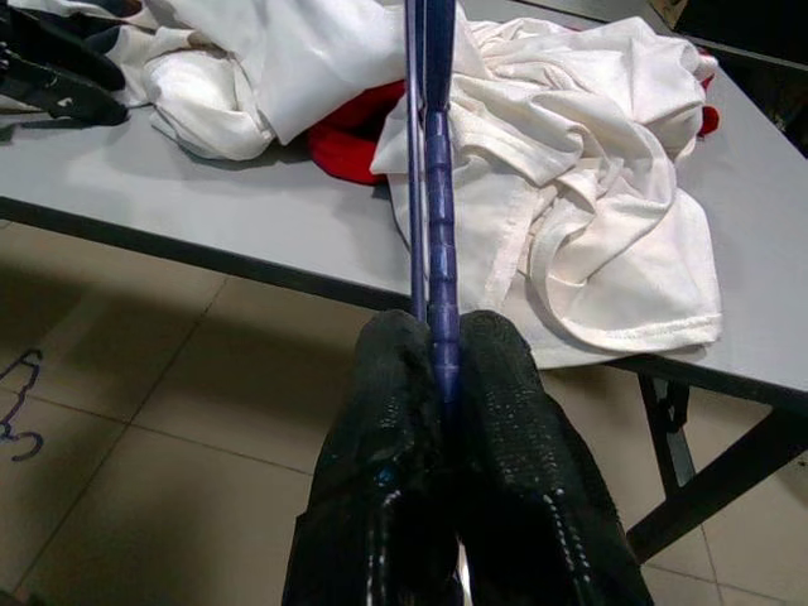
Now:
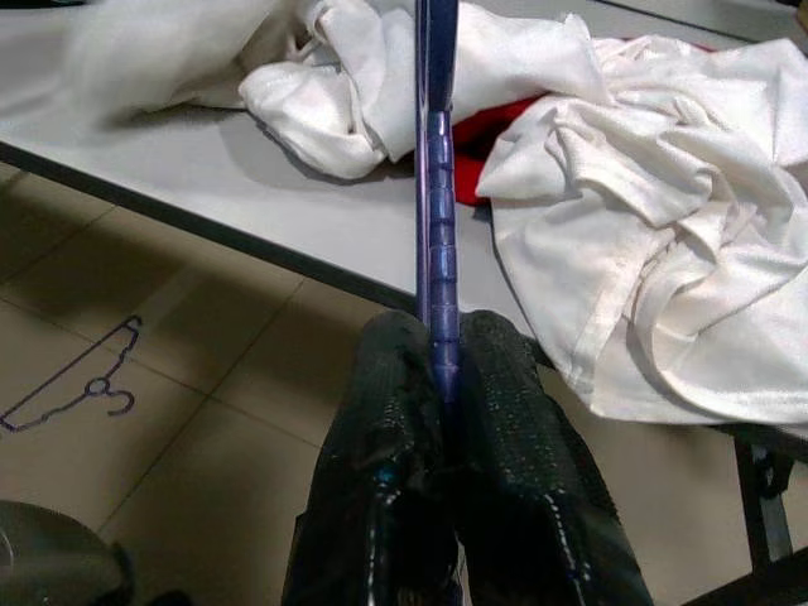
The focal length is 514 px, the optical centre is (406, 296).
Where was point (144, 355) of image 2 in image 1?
[48, 390]
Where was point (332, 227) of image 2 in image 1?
[230, 218]
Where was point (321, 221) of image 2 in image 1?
[218, 213]
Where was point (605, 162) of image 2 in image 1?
[487, 128]
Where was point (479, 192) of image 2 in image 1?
[373, 170]
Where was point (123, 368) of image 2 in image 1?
[24, 407]
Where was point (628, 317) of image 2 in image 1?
[523, 272]
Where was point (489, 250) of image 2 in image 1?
[391, 225]
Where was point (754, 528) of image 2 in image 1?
[664, 461]
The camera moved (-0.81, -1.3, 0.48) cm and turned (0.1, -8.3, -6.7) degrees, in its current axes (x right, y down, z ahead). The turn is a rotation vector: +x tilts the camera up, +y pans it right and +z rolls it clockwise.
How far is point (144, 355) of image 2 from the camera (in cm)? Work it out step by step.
Same point in image 1: (48, 390)
Lens distortion: small
With the camera's turn undone = (48, 390) rotated by (-0.1, 8.3, 6.7) degrees = (141, 348)
Disparity in y = 348 - 355 = -7 px, too small to triangulate
Depth by eye: about 105.8 cm
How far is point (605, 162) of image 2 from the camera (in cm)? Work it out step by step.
Same point in image 1: (487, 128)
Lens distortion: small
With the camera's turn undone = (487, 128) rotated by (-0.1, 8.3, 6.7) degrees = (585, 138)
Disparity in y = 138 - 162 = -24 px
Pixels from centre = 138 - 296 = -158 px
Depth = (focal length * move down - pixels from centre * move ahead) / disparity = (514 * (-1.3) - (-158) * 0.48) / (-24) = (-668.2 - (-75.84)) / (-24) = -592.36 / (-24) = 24.7 cm
